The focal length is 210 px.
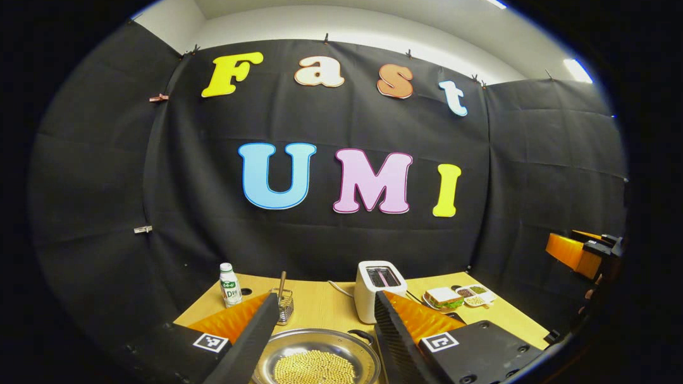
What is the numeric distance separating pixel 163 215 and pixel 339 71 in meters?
1.208

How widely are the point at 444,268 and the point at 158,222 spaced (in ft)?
5.148

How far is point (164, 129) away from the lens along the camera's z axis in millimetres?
703

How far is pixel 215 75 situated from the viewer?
75.5 centimetres

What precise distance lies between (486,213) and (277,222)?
1.222 m

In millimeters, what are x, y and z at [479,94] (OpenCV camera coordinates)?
(1009, -813, 1044)

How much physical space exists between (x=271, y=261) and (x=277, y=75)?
1.049 m

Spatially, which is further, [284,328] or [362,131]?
[362,131]

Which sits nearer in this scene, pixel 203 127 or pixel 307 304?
pixel 307 304

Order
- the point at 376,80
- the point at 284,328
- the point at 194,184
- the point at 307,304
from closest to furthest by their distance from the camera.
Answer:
the point at 284,328, the point at 307,304, the point at 194,184, the point at 376,80

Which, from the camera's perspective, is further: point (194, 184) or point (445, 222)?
point (445, 222)

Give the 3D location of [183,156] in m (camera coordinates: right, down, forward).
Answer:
(-0.755, -0.207, 0.747)

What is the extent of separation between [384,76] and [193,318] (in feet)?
4.795

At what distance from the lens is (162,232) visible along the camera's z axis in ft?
2.221

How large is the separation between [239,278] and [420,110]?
4.259 ft

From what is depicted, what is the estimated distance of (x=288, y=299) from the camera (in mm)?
528

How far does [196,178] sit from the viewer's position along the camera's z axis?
76.4 cm

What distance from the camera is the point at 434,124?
3.185 ft

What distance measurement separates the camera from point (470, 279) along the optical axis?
0.770 meters

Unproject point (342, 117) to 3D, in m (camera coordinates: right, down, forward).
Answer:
(0.009, -0.399, 0.890)

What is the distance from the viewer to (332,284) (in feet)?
2.554

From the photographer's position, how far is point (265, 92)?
0.827 meters

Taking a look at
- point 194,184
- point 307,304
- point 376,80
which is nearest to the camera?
point 307,304
